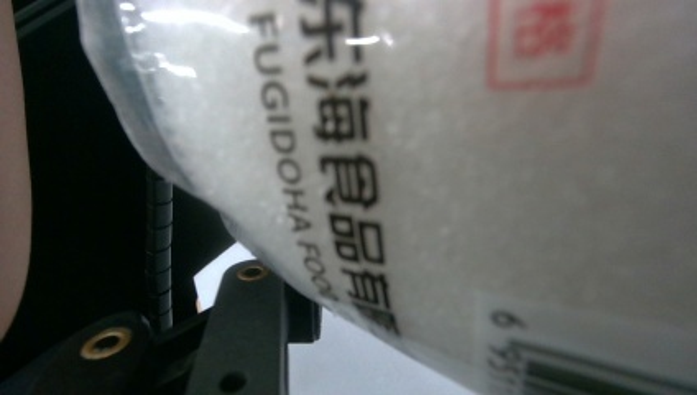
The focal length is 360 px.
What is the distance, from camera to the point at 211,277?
39.0 cm

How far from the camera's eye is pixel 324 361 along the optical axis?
252 mm

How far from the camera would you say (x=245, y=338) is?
7.1cm

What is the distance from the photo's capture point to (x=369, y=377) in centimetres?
22.8

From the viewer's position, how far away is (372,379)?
0.742 ft

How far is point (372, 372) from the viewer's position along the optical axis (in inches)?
9.04

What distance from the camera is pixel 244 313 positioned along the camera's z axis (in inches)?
3.05

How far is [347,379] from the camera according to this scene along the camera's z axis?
23.4 centimetres

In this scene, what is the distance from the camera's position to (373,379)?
22.6 cm
